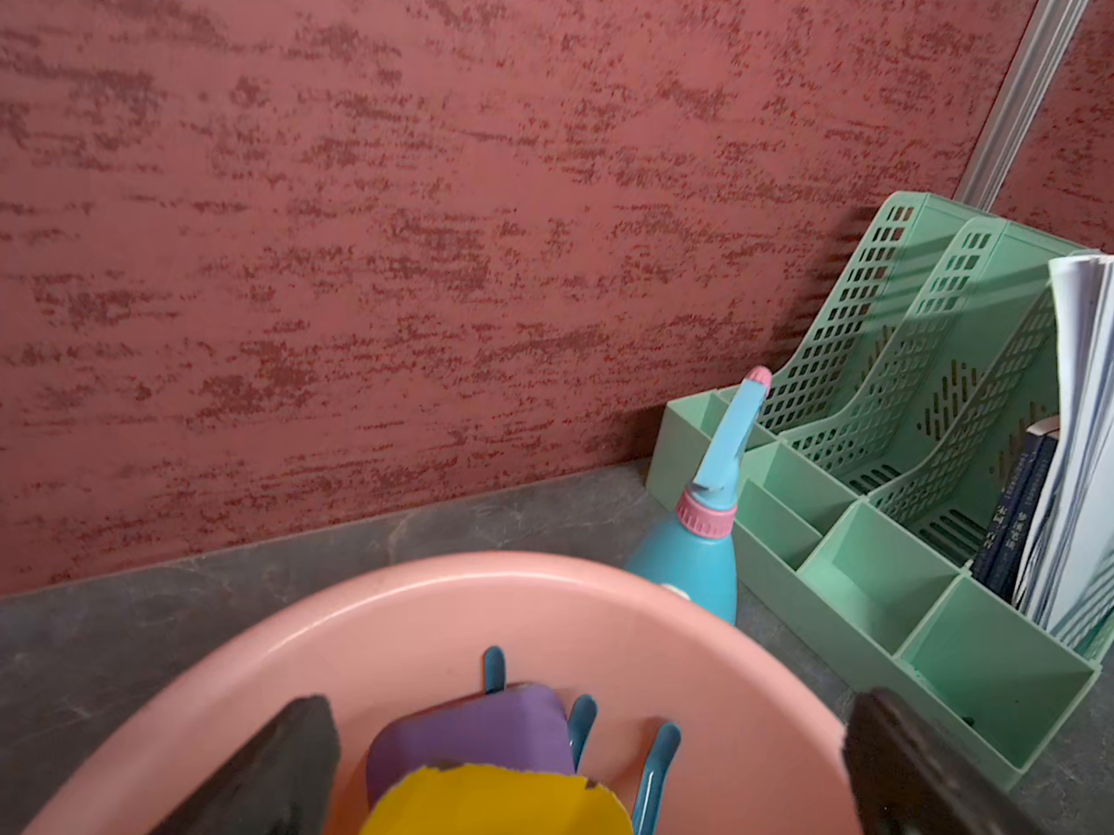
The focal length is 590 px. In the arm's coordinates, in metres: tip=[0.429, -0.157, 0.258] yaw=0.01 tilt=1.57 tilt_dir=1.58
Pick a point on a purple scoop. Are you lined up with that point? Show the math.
Purple scoop: pixel (506, 728)
Where the gripper would land if lowered vertically: below the image
Offset right in the image ≈ -0.008 m
Offset up in the image ≈ 0.073 m
Image right, in the arm's axes = (cos(yaw), sin(yaw)) = (cos(0.01), sin(0.01)) = (1.000, 0.010)
Image up, in the arm's axes = (-sin(yaw), cos(yaw)) = (-0.010, 1.000)
Move = offset right · image right + offset up · image up = -0.008 · (1.000, 0.010) + 0.073 · (-0.010, 1.000) = (-0.009, 0.073) m
Target = tip + move = (0.429, -0.157) + (-0.009, 0.073) = (0.420, -0.084) m
Distance to move = √((-0.009)² + 0.073²) = 0.074 m
Lined up (within 0.02 m)? 0.074 ≥ 0.02, so no
